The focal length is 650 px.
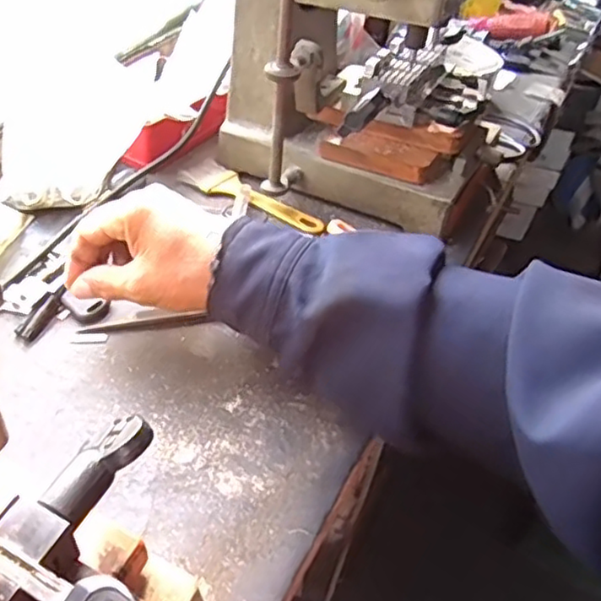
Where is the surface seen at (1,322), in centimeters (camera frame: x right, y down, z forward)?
(-21.6, 1.6, 44.9)

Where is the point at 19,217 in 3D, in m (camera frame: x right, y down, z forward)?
(-0.234, -0.069, 0.519)

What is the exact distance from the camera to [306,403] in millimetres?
423

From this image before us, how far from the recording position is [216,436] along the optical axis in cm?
40.0

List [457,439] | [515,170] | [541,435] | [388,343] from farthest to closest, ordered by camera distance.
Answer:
1. [515,170]
2. [457,439]
3. [388,343]
4. [541,435]

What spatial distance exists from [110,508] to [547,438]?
23.0 centimetres

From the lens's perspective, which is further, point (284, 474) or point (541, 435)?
point (284, 474)

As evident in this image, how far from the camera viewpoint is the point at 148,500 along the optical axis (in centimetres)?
36.4

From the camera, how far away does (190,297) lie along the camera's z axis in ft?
1.288

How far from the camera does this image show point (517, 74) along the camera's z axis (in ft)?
2.553

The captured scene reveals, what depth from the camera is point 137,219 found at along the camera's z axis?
38.4 cm

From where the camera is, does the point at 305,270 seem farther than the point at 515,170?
No

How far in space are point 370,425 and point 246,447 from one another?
76 millimetres

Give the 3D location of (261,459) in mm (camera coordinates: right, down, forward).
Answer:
(-25, 95, 391)

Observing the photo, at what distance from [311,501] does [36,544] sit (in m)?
0.180

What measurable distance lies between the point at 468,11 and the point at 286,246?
1.950 ft

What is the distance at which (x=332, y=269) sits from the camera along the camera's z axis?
0.381m

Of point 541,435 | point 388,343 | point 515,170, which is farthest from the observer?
point 515,170

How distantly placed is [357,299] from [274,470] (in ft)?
0.371

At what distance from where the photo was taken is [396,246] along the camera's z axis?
39.0cm

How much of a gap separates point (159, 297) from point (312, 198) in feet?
0.752

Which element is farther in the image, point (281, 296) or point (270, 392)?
point (270, 392)

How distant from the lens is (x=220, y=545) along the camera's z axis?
1.152 feet
